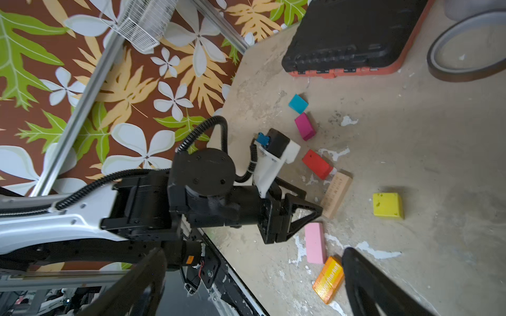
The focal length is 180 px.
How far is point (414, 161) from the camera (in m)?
0.256
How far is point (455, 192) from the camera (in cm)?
21.8
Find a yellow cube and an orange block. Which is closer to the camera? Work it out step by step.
Yellow cube: pixel (387, 202), depth ≈ 23.9 cm
Orange block: pixel (325, 286), depth ≈ 27.2 cm
Depths: 23.9 < 27.2
Closer: yellow cube
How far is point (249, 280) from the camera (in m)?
0.393
